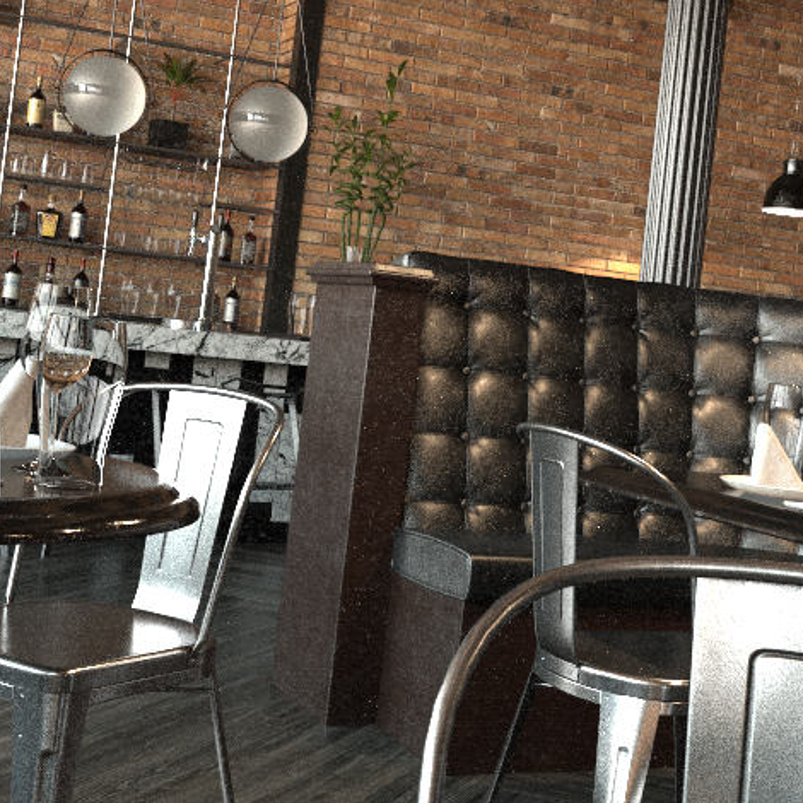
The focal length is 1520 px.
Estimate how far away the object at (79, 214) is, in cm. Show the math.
Edge pixels: (80, 191), (76, 243)
Actual span ≈ 28.3 cm
Span in the image = √((80 − 76)² + (243 − 191)²) = 52 px
Depth = focal length × actual span ÷ span in the image = 1520 × 28.3 ÷ 52 = 827.2 cm
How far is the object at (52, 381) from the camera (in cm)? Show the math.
Edge pixels: (61, 305), (49, 488)
Actual span ≈ 24.0 cm
Span in the image = √((61 − 49)² + (488 − 305)²) = 183 px
Depth = focal length × actual span ÷ span in the image = 1520 × 24.0 ÷ 183 = 199.3 cm
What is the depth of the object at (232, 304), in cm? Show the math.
Edge pixels: (231, 283), (231, 331)
Actual span ≈ 27.3 cm
Span in the image = 331 − 283 = 48 px
Depth = focal length × actual span ÷ span in the image = 1520 × 27.3 ÷ 48 = 864.5 cm
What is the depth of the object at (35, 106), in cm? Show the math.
Edge pixels: (37, 77), (37, 128)
Actual span ≈ 27.1 cm
Span in the image = 128 − 77 = 51 px
Depth = focal length × actual span ÷ span in the image = 1520 × 27.1 ÷ 51 = 807.7 cm
